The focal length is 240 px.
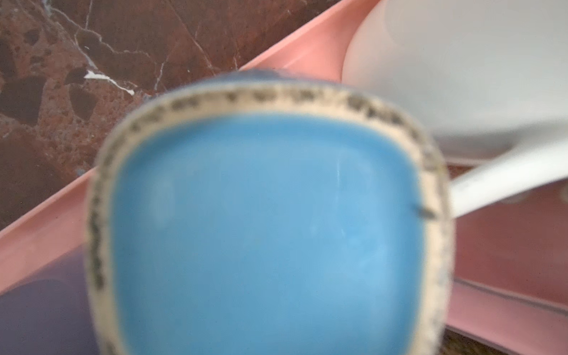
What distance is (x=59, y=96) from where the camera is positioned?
0.122m

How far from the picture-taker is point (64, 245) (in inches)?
5.09

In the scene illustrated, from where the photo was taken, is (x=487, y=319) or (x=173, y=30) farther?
(x=173, y=30)

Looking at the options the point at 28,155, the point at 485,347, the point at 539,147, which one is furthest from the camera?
the point at 28,155

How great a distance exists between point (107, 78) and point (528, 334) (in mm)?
189

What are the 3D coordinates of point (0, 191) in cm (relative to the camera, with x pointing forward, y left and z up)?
(12.5, 16.2, -0.7)

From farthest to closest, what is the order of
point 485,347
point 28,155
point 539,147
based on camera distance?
1. point 28,155
2. point 485,347
3. point 539,147

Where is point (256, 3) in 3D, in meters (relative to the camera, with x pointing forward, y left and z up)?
(0.126, 0.015, 0.086)

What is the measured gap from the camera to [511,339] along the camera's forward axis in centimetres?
6.8

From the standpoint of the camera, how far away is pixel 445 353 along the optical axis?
0.103 meters

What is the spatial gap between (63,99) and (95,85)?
0.019 metres

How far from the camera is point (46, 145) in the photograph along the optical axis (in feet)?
0.408

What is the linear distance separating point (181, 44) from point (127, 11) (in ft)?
0.102

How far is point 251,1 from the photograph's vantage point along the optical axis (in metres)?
0.126

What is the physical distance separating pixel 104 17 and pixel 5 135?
0.083 metres

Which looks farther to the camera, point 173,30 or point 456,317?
point 173,30

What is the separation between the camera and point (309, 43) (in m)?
0.127

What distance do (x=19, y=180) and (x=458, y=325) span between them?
8.33 inches

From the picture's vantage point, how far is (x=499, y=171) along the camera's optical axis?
6.6 cm

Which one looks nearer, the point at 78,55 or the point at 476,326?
the point at 476,326

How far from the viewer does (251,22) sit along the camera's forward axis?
0.417 feet

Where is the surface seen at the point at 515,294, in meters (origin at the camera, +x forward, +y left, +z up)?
(0.069, -0.061, -0.029)
